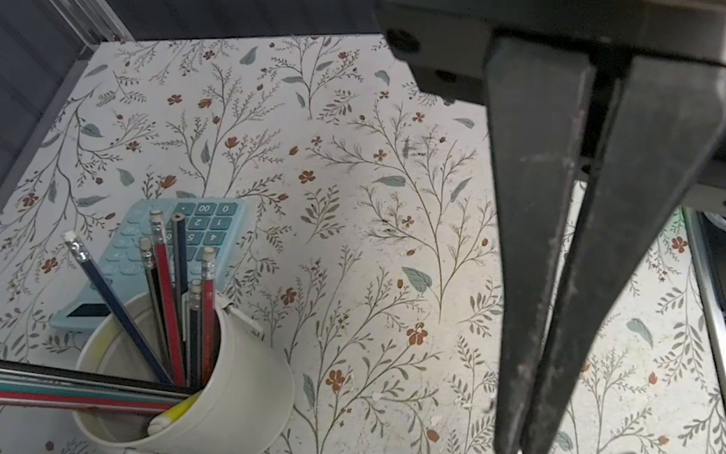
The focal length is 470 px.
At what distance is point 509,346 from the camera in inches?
3.53

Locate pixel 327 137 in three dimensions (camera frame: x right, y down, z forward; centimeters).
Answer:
(-3.3, -9.1, 55.0)

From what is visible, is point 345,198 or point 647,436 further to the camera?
point 345,198

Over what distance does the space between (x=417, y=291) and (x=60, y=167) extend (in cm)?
43.3

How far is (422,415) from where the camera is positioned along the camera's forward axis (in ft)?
1.229

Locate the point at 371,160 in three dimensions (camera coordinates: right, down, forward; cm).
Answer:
(1.4, -6.6, 51.9)

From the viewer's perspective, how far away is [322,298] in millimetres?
452

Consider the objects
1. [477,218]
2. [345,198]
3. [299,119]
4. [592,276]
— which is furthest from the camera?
[299,119]

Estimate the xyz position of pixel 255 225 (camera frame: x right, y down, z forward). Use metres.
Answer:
(-0.100, 0.000, 0.513)

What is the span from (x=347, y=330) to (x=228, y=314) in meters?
0.111

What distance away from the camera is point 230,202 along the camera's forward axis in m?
0.518

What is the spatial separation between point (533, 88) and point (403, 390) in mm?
338

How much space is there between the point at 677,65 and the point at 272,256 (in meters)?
0.440

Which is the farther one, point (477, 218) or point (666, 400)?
point (477, 218)

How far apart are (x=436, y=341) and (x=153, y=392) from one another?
0.668 ft

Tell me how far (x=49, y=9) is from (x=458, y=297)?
2.097ft

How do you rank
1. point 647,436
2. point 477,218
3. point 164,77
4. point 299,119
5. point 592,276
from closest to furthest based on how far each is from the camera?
point 592,276 → point 647,436 → point 477,218 → point 299,119 → point 164,77

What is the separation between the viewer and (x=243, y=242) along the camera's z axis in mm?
506

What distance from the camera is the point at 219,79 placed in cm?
64.0

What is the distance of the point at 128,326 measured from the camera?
0.353m

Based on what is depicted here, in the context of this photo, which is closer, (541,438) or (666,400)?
(541,438)

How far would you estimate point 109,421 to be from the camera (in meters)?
0.341

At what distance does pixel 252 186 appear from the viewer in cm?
54.1
